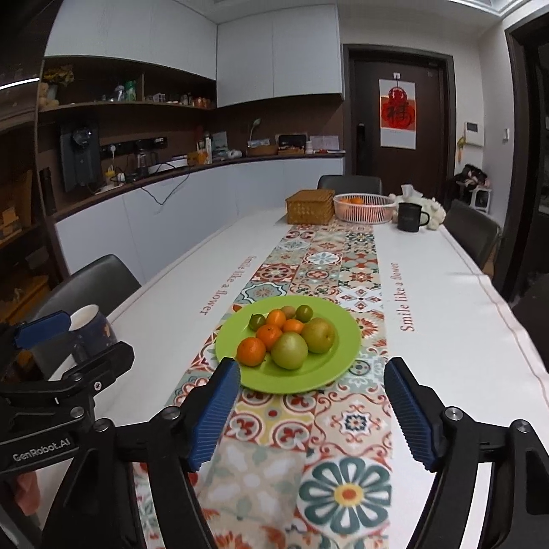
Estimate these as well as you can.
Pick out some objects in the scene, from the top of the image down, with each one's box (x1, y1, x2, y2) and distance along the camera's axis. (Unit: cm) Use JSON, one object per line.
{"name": "black chair", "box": [318, 175, 383, 195], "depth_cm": 134.6}
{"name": "woven wicker basket", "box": [286, 189, 334, 225], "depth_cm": 90.6}
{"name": "white plastic basket", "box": [333, 193, 396, 224], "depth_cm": 89.5}
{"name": "black chair", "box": [444, 199, 500, 269], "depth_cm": 69.3}
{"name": "black mug", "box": [397, 202, 430, 232], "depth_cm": 83.5}
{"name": "green plate", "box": [215, 296, 361, 394], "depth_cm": 33.0}
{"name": "small green fruit", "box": [296, 305, 313, 323], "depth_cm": 42.3}
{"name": "small green fruit", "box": [248, 314, 266, 333], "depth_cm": 40.6}
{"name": "orange tangerine", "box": [255, 324, 283, 351], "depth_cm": 36.2}
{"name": "orange tangerine", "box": [236, 337, 266, 367], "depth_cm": 33.0}

